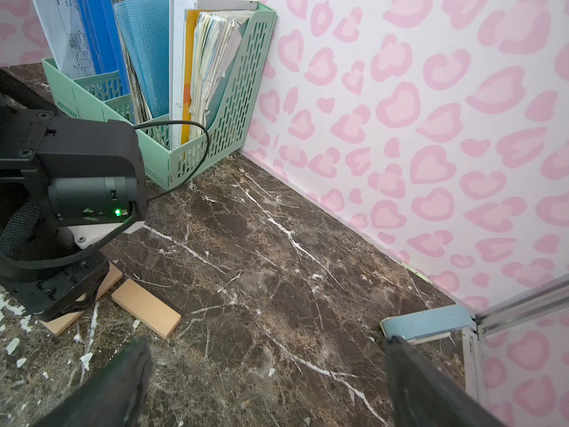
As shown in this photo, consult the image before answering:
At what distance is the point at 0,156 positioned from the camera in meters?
0.12

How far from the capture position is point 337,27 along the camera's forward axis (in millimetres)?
427

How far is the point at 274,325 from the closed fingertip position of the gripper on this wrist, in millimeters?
289

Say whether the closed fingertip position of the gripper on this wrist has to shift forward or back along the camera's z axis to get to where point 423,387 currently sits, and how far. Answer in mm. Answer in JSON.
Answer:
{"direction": "back", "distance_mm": 18}

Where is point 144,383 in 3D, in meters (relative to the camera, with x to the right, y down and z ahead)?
(-0.054, 0.061, 0.088)

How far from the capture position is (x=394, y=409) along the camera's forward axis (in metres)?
0.09

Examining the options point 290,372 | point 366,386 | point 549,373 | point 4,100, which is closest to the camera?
point 4,100

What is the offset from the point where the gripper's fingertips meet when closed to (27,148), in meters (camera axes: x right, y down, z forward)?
(-0.146, -0.087, 0.035)

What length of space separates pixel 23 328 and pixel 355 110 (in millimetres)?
581

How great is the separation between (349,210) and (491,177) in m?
0.25

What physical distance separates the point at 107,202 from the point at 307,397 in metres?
0.33

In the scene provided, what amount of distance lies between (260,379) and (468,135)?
1.579ft

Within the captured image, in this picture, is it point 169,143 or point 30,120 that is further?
point 169,143

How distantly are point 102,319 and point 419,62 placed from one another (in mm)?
582

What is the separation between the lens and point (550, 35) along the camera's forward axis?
336mm

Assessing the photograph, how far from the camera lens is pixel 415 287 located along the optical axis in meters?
0.53

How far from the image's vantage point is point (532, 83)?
1.192 ft

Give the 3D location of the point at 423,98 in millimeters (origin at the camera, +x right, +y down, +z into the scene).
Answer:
(232, -182, 424)

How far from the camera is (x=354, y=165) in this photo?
20.90 inches

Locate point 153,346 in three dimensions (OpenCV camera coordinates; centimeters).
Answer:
(-16.7, 15.7, 29.1)

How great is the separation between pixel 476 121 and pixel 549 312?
0.36m

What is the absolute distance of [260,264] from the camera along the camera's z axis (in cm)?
42.0

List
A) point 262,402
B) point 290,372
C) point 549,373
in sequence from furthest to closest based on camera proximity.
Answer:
1. point 549,373
2. point 290,372
3. point 262,402

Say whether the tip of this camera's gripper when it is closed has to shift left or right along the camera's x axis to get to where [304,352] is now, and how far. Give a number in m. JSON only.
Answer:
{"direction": "right", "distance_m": 0.034}

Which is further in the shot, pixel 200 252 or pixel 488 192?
pixel 488 192

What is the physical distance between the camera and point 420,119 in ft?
1.45

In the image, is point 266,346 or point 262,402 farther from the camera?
point 266,346
